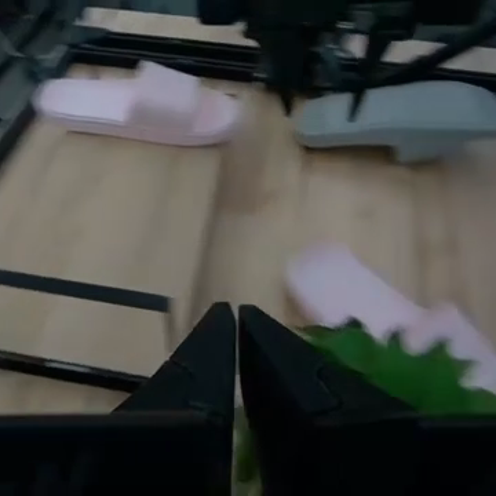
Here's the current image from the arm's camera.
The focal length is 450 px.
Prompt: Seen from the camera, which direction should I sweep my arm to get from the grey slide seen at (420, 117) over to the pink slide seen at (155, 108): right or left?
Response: Left

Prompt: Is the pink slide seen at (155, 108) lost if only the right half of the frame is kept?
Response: Yes

